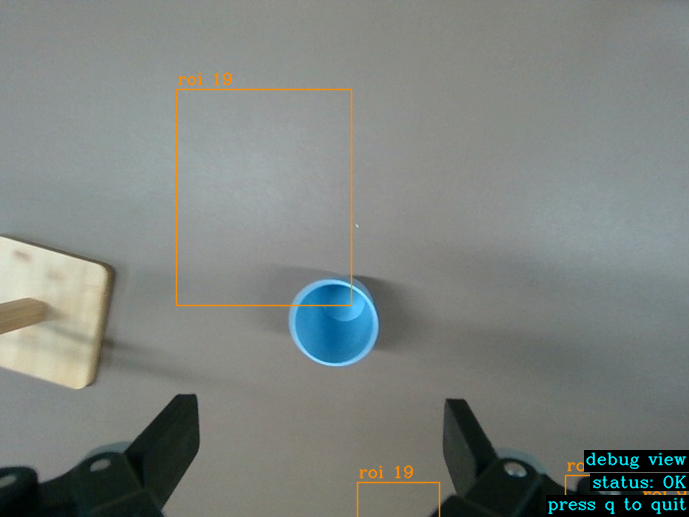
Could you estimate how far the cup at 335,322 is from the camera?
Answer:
472 mm
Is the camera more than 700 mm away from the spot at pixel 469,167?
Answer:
no
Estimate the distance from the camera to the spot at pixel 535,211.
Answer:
450 mm
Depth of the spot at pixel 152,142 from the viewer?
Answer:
477 mm
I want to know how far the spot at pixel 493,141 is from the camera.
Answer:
446 mm
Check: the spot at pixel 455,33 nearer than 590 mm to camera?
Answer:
yes
